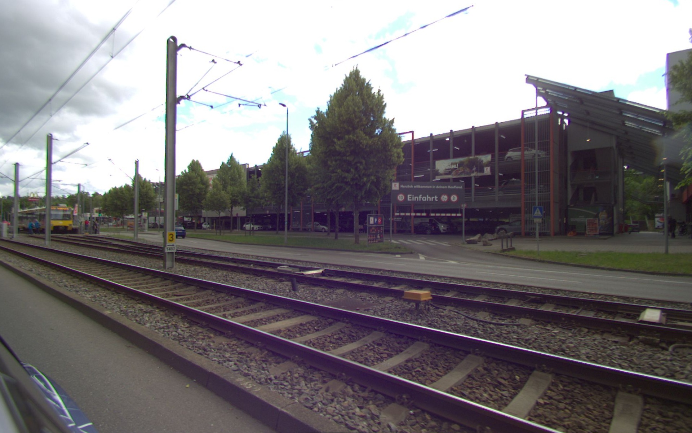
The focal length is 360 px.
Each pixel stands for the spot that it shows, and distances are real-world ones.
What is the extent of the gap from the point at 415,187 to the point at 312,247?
883cm

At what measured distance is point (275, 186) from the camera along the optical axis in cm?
3530

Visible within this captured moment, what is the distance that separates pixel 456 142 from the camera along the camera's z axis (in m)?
41.7

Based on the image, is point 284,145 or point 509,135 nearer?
point 284,145

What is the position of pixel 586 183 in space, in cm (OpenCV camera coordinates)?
(2462, -309, 3595)

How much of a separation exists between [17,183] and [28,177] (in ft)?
3.42

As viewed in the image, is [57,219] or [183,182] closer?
[57,219]

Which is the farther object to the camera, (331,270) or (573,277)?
(573,277)

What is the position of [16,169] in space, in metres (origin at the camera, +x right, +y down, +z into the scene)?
(-32.56, -4.44, 36.16)

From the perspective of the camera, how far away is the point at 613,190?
34338 millimetres

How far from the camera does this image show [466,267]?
14017 mm

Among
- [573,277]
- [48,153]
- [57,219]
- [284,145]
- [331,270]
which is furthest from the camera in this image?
[57,219]

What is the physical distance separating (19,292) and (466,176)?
36255 mm

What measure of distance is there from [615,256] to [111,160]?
38169 millimetres

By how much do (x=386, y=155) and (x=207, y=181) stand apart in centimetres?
4140

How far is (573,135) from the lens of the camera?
36544 millimetres

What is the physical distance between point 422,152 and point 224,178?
27173 millimetres

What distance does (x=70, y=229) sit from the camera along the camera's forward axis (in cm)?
4744

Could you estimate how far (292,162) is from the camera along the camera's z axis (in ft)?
114

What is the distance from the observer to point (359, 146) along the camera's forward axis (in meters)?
24.6

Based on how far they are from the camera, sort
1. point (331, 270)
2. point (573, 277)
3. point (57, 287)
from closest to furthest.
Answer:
point (57, 287), point (331, 270), point (573, 277)

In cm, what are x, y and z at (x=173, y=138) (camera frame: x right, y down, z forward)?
(-561, -251, 1205)

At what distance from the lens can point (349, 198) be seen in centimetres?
2708
